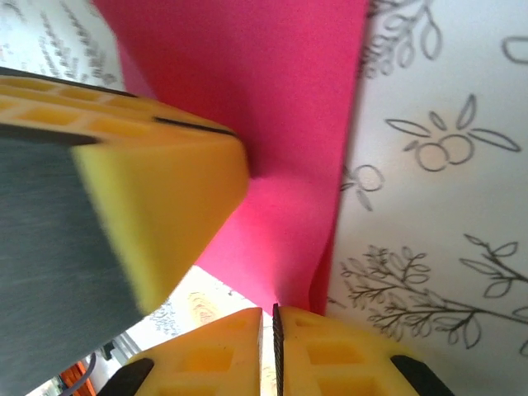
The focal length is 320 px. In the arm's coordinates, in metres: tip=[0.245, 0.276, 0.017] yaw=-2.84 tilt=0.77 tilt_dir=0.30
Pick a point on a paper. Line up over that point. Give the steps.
Paper: at (430, 270)
Spot straight below the gripper: (284, 308)
Error right in the image ≈ 0.036 m
Error up in the image ≈ 0.032 m
Image right, in the arm's axes = (cos(yaw), sin(yaw)) = (cos(-2.84), sin(-2.84)) = (-0.955, -0.297)
Image up, in the arm's axes = (-sin(yaw), cos(yaw)) = (0.297, -0.955)
Move = error right * image right + error up * image up = 0.036 * (-0.955, -0.297) + 0.032 * (0.297, -0.955) = (-0.025, -0.041) m
Target = tip + move = (0.245, 0.276) + (-0.025, -0.041) = (0.220, 0.235) m
Distance to move = sqrt((-0.025)^2 + (-0.041)^2) = 0.048 m
Lined up already (within 0.02 m)? 0.048 >= 0.02, so no
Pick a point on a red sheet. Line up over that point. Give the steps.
Red sheet: at (265, 68)
Spot straight below the gripper: (284, 308)
Error right in the image ≈ -0.005 m
Error up in the image ≈ 0.068 m
Image right, in the arm's axes = (cos(yaw), sin(yaw)) = (cos(-2.84), sin(-2.84)) = (-0.955, -0.297)
Image up, in the arm's axes = (-sin(yaw), cos(yaw)) = (0.297, -0.955)
Move = error right * image right + error up * image up = -0.005 * (-0.955, -0.297) + 0.068 * (0.297, -0.955) = (0.025, -0.063) m
Target = tip + move = (0.245, 0.276) + (0.025, -0.063) = (0.270, 0.213) m
Distance to move = sqrt(0.025^2 + (-0.063)^2) = 0.068 m
Lined up already (within 0.02 m)? 0.068 >= 0.02, so no
